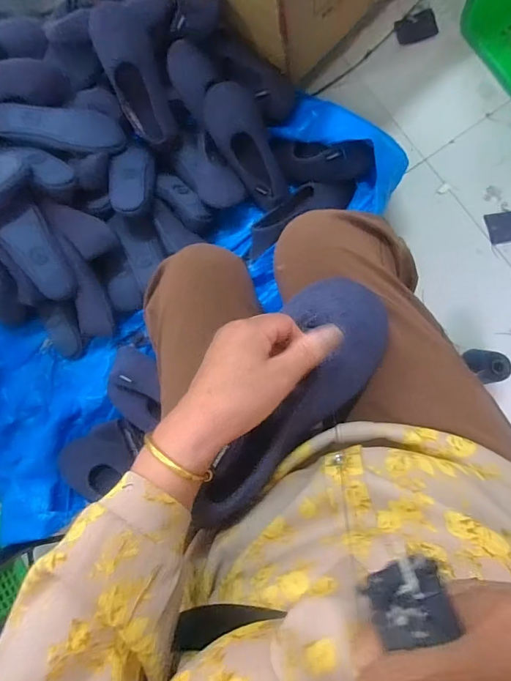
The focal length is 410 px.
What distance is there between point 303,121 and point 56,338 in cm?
70.3

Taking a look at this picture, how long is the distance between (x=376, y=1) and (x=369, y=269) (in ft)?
2.597

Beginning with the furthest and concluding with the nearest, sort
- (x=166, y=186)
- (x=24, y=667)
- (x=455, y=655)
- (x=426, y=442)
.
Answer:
(x=166, y=186), (x=426, y=442), (x=24, y=667), (x=455, y=655)

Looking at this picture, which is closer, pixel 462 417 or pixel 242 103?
pixel 462 417

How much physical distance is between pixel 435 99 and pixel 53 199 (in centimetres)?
80.9

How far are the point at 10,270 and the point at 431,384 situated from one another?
81.4cm

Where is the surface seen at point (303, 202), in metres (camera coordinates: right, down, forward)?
(0.096, -0.277, 0.819)

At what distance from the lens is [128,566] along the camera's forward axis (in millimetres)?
239

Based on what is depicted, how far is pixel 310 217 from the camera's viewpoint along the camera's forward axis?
41.8cm

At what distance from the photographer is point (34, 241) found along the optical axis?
81.0 centimetres

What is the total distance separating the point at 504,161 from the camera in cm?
82.5

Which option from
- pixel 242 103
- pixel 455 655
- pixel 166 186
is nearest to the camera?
pixel 455 655

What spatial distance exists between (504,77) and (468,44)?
10.0 centimetres

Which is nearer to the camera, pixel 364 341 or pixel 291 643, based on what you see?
pixel 291 643

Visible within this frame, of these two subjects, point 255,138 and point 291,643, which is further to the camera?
point 255,138

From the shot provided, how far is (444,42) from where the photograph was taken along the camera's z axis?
0.863m

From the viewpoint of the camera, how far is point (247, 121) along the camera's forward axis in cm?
78.5

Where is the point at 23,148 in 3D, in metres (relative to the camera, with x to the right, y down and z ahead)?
(-0.466, -0.386, 0.820)

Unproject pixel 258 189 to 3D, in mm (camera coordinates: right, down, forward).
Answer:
(5, -311, 839)

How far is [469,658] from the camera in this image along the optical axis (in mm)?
115

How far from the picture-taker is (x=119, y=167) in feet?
2.753

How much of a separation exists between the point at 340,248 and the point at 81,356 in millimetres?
725

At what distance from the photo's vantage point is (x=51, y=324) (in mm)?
914
